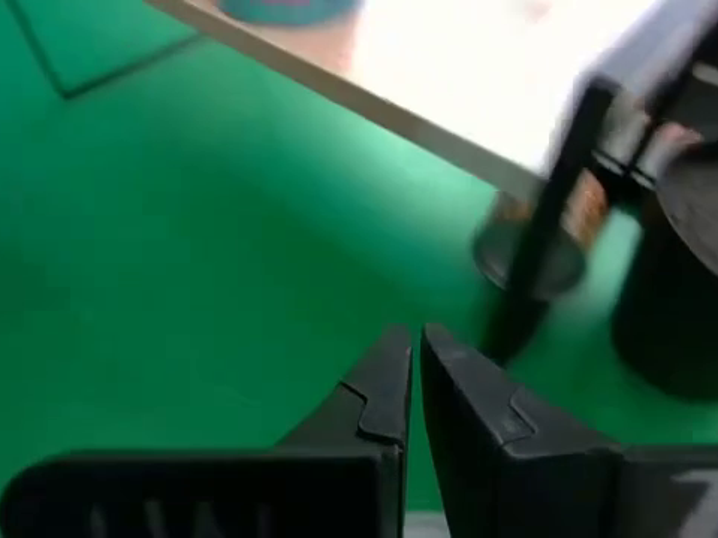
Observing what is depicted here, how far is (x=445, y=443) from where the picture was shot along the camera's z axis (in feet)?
0.268

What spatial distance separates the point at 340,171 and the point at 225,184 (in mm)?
85

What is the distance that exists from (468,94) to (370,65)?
4.2 cm

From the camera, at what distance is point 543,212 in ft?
0.524

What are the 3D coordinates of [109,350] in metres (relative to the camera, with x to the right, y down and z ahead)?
(-0.138, 0.045, 0.273)

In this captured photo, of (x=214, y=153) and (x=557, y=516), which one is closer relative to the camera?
(x=557, y=516)

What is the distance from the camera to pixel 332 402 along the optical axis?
0.070m

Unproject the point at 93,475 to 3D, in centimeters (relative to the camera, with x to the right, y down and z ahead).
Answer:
(-1.9, 1.4, 3.5)

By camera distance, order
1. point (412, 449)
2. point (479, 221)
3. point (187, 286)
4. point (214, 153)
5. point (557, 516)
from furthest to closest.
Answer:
point (214, 153), point (479, 221), point (187, 286), point (412, 449), point (557, 516)

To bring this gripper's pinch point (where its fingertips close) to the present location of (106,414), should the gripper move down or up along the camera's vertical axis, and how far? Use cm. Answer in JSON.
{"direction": "down", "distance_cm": 5.6}

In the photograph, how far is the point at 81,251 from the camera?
0.317 meters

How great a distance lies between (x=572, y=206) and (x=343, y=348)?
15.6cm

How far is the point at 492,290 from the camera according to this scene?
0.981ft

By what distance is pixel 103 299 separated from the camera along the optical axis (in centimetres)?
29.4

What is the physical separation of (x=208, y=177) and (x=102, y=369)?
158 millimetres

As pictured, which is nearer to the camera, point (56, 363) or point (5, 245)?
point (56, 363)

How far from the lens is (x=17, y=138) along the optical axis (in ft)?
1.278

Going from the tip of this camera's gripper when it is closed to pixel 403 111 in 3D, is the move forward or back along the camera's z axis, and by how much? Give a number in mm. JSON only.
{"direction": "forward", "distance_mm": 66}

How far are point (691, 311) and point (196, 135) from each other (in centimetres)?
35.6

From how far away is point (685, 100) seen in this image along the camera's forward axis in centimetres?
182.7

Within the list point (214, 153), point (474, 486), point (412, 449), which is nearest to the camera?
point (474, 486)

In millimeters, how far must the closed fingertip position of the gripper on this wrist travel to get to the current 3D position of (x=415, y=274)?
201

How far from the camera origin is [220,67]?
459 mm

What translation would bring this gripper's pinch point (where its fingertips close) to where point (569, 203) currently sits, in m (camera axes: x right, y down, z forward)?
(0.054, -0.039, 0.047)

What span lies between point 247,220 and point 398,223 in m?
0.104

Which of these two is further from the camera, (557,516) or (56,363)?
(56,363)

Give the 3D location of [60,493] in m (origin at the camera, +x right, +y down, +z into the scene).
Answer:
(-0.021, 0.016, 0.035)
